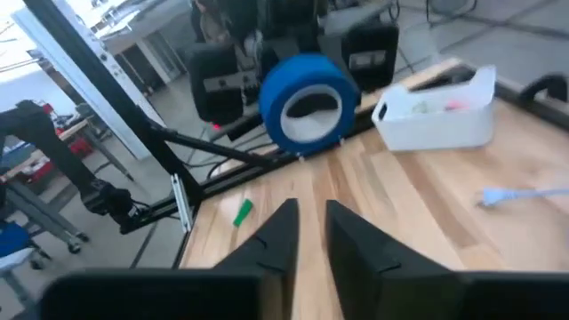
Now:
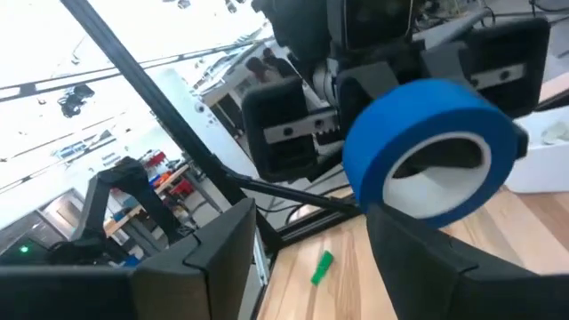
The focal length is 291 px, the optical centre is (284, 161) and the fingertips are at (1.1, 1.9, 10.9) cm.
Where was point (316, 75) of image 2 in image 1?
[246, 42]
